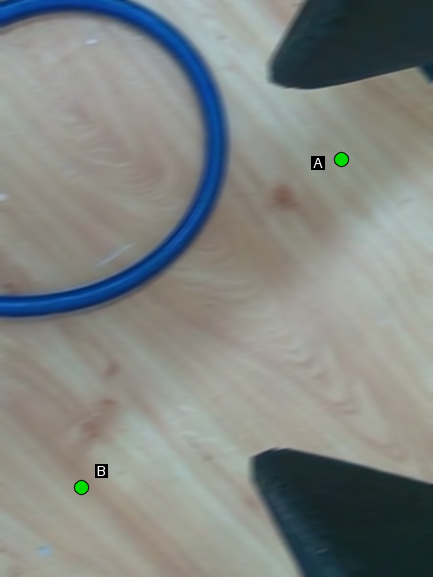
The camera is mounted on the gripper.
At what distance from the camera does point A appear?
378 millimeters.
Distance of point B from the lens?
366 millimeters.
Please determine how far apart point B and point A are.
246 millimeters.
